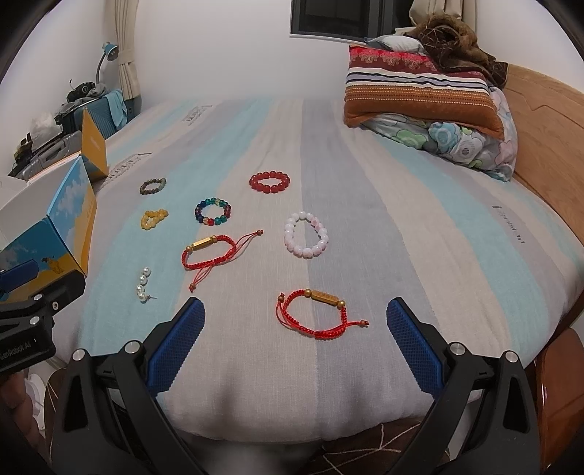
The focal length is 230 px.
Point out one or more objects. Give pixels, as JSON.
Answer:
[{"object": "yellow bead bracelet", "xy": [153, 218]}, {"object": "brown bead bracelet", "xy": [152, 185]}, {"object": "multicolour bead bracelet", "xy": [214, 212]}, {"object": "pink bead bracelet", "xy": [307, 238]}, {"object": "red bead bracelet", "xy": [270, 182]}]

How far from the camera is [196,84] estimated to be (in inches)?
39.10

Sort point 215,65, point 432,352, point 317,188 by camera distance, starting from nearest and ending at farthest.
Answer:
point 432,352, point 317,188, point 215,65

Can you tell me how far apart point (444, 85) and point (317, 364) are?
94.8cm

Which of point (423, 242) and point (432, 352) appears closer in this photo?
point (432, 352)

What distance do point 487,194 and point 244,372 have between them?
0.728 meters

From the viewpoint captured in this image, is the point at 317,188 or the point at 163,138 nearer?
the point at 317,188

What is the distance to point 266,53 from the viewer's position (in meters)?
0.914

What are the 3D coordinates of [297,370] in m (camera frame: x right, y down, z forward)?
(-0.001, 0.119, 0.177)

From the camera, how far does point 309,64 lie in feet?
3.159

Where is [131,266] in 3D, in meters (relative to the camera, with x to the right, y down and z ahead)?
(-0.227, 0.039, 0.242)

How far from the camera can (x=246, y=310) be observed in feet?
0.720

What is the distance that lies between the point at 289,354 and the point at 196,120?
3.367 ft

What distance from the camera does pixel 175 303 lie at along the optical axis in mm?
214

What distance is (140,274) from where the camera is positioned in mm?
237

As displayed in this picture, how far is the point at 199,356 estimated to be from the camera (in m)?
0.176

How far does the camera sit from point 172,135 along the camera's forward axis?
72.3cm

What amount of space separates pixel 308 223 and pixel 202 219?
0.514ft
